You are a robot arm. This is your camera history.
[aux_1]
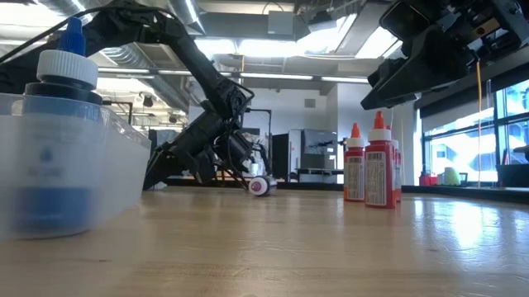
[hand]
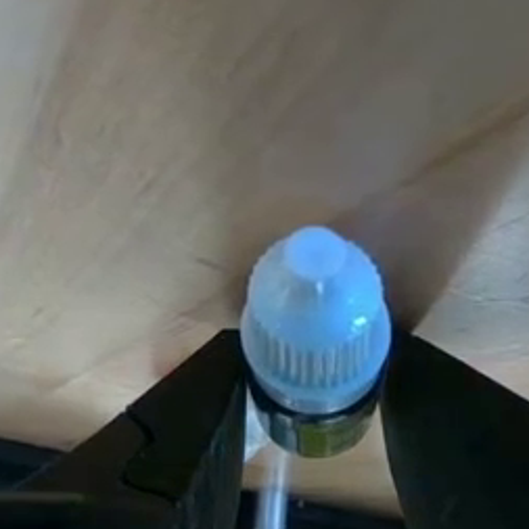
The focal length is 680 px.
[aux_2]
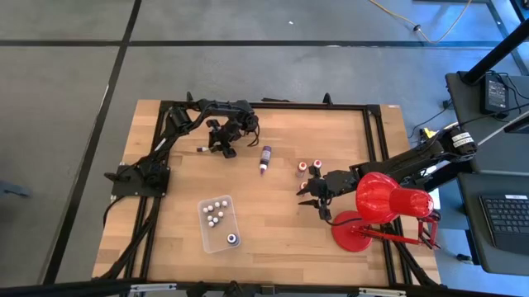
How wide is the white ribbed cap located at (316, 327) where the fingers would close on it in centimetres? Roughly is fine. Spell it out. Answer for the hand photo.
two centimetres
